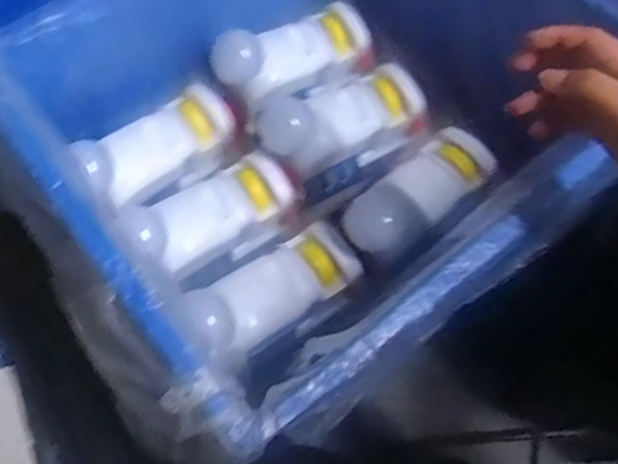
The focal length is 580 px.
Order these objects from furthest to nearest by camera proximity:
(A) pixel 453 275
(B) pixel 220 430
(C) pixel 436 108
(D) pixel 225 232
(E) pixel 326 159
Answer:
(C) pixel 436 108 > (E) pixel 326 159 > (D) pixel 225 232 > (A) pixel 453 275 > (B) pixel 220 430

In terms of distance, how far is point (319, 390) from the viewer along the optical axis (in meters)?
0.41

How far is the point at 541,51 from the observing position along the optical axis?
0.42m

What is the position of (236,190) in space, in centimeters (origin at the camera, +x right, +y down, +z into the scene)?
(-8.3, -4.6, 62.6)

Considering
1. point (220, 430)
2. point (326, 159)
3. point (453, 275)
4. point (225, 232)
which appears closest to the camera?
point (220, 430)

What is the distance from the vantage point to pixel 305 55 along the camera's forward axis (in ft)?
2.41

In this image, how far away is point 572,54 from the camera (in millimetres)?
415

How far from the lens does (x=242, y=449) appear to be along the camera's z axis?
0.39 m

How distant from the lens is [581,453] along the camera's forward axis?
3.104 feet

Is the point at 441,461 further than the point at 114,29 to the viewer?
Yes

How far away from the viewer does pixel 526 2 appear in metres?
0.65

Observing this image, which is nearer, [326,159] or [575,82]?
[575,82]

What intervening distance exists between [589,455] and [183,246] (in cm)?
70.2

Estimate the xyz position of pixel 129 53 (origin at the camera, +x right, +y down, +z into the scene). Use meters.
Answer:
(-0.215, -0.212, 0.656)

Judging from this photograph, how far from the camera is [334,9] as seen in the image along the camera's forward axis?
28.92 inches

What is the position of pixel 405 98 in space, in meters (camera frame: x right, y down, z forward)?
(0.108, -0.160, 0.722)

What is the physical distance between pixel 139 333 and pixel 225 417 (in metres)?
0.09

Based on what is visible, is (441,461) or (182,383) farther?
(441,461)

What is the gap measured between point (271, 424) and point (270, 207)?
300 millimetres

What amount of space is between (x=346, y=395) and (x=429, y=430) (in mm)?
390

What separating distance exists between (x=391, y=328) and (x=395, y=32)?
47.9 cm

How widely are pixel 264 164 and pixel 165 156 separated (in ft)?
0.38

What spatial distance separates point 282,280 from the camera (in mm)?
607
